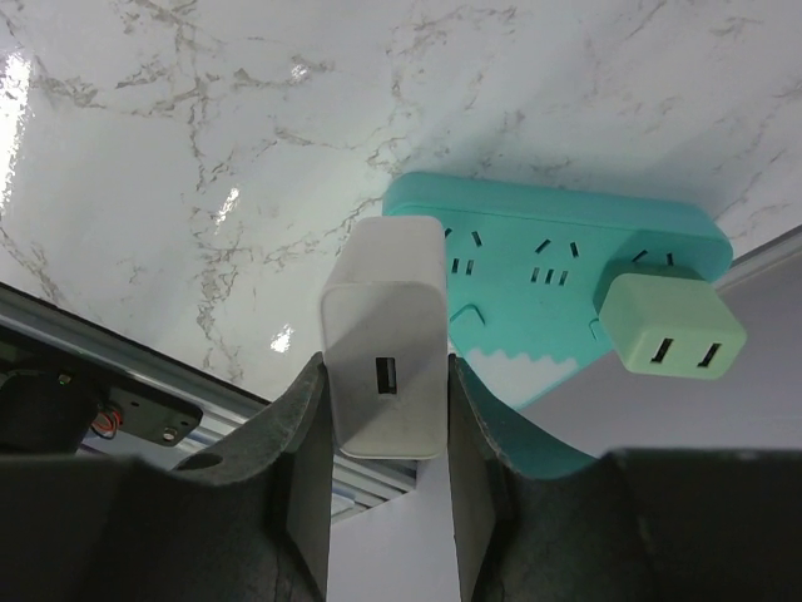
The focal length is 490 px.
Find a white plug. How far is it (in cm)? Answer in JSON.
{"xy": [382, 300], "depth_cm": 11.5}
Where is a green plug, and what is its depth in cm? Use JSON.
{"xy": [669, 326], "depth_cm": 17.5}
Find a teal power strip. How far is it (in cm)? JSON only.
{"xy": [533, 253], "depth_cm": 20.9}
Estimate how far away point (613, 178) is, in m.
0.217
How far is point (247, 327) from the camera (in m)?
0.312
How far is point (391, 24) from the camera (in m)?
0.177
